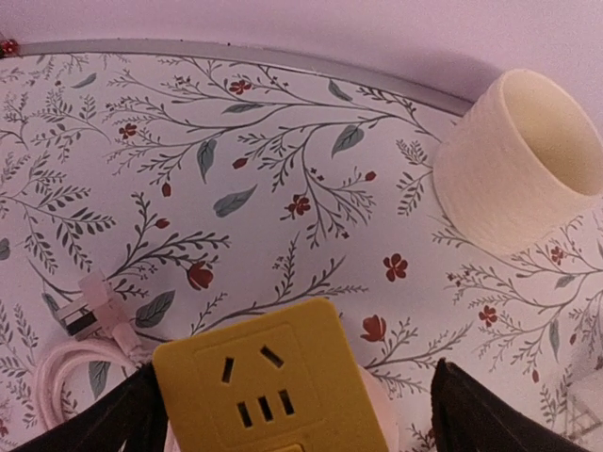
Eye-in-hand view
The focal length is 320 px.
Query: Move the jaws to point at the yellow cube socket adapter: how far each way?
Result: Aligning the claw with the yellow cube socket adapter in the end effector's frame takes 0.9 cm left and 1.0 cm up.
